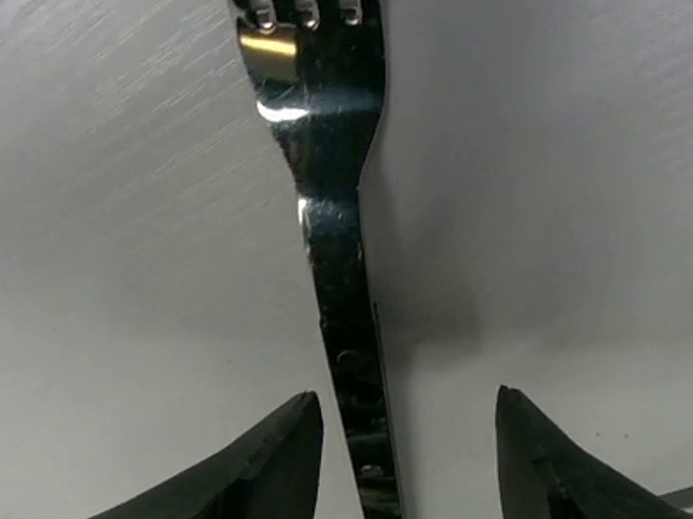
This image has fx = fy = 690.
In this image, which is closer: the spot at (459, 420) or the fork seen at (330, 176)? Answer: I'd say the fork seen at (330, 176).
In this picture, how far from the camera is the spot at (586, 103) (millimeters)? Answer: It's 120 mm away.
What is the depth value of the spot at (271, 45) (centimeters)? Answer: 12.1 cm or so.
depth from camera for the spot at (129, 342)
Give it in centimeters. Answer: About 17.6 cm.
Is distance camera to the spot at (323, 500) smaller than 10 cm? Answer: Nope
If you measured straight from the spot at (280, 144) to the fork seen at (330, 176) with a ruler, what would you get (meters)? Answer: Around 0.011 m, point to point.
